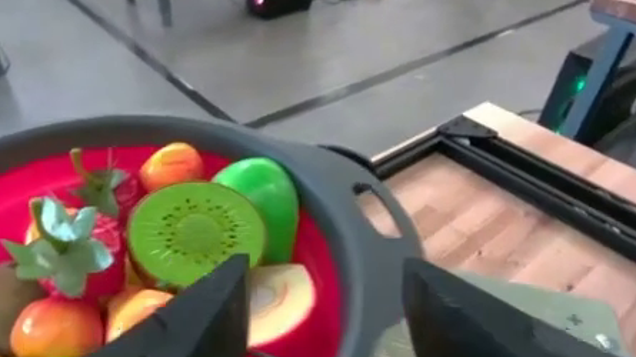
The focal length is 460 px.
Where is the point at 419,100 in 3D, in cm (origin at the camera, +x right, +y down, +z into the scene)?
(55.4, -42.7, 263.1)

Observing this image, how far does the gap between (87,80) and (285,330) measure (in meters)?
2.768

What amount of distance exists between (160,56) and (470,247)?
108.24 inches

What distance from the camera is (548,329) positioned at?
0.235 feet

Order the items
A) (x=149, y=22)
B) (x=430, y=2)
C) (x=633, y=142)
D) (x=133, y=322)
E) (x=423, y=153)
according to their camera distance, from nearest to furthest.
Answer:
1. (x=133, y=322)
2. (x=423, y=153)
3. (x=633, y=142)
4. (x=149, y=22)
5. (x=430, y=2)

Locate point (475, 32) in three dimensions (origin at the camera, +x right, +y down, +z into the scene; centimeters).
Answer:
(114.3, -107.0, 353.6)

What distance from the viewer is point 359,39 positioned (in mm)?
3289

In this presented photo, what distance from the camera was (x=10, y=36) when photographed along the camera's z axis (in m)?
2.901

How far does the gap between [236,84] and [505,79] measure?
1.621m

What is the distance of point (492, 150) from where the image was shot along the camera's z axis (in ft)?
2.119

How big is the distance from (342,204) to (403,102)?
98.06 inches

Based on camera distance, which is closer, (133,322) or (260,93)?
(133,322)

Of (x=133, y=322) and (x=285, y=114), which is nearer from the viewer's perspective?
(x=133, y=322)

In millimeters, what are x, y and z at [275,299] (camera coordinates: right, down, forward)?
(-16, 44, 167)

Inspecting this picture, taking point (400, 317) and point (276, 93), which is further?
point (276, 93)

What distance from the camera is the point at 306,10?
367.5 cm

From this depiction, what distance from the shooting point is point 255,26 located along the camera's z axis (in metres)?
3.364

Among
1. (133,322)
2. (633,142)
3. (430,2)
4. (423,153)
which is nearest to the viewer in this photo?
(133,322)

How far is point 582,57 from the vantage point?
1.953m

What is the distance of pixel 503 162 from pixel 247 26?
9.927 ft

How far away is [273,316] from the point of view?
16.0 cm

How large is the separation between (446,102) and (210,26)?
175.0 centimetres

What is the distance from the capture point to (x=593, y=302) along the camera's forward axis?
10.38 inches
